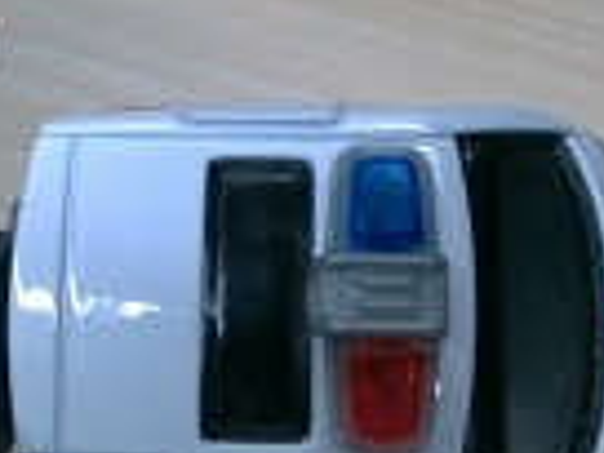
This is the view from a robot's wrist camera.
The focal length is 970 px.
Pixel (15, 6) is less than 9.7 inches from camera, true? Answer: no
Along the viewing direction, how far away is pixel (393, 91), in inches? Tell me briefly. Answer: From the lens, pixel (393, 91) is about 12.0 inches away.
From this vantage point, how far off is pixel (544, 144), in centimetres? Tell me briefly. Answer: Pixel (544, 144) is at a depth of 8.4 centimetres.
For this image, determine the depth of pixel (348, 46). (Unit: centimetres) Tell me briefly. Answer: From the viewpoint of this photo, pixel (348, 46) is 31.1 centimetres away.
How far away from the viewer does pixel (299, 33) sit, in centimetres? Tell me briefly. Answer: From the viewpoint of this photo, pixel (299, 33) is 31.4 centimetres away.
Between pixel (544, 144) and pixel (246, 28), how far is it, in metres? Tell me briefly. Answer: Taking depth into account, pixel (246, 28) and pixel (544, 144) are 0.240 metres apart.
